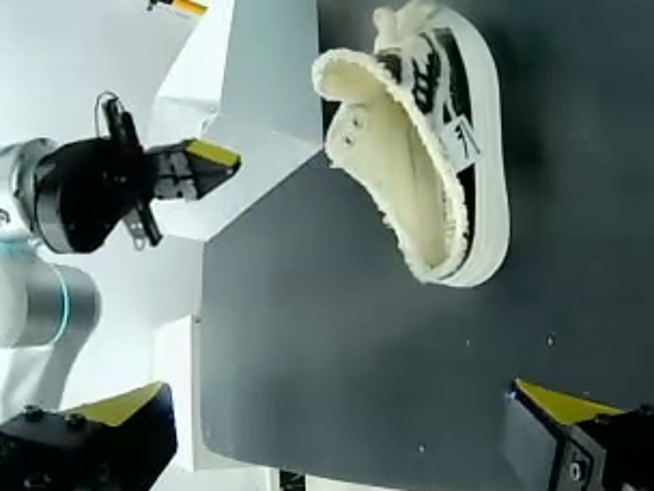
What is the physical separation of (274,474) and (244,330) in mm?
1314

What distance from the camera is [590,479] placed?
6.5 centimetres

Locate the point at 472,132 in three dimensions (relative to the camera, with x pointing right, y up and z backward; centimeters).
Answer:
(10.4, 8.1, -30.9)

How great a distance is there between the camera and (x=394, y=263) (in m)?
0.410

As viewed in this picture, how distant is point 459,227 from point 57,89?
1.745m

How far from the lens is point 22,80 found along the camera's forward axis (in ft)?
4.552

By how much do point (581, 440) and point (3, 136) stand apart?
5.971 feet

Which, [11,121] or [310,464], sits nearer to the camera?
[310,464]

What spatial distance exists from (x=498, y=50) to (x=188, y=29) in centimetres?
186.0

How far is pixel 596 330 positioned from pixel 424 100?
19.1cm

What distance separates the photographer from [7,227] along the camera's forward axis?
1.147ft

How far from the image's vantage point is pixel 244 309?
2.130 ft

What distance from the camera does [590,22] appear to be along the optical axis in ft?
0.886

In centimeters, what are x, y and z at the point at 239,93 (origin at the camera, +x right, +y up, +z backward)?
(-10.0, 17.2, -49.1)

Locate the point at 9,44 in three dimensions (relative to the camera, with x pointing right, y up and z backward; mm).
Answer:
(-1284, 789, -1358)

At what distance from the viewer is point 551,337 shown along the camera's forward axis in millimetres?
272

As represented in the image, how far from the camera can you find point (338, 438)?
1.422ft

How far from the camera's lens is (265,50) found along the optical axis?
0.538 m

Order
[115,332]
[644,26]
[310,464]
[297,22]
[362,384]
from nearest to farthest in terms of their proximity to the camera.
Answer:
[644,26], [362,384], [310,464], [297,22], [115,332]

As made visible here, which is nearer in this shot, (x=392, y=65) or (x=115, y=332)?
(x=392, y=65)

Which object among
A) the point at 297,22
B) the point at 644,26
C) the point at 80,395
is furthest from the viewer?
the point at 80,395

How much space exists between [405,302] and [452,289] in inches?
2.09

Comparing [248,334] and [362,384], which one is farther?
[248,334]
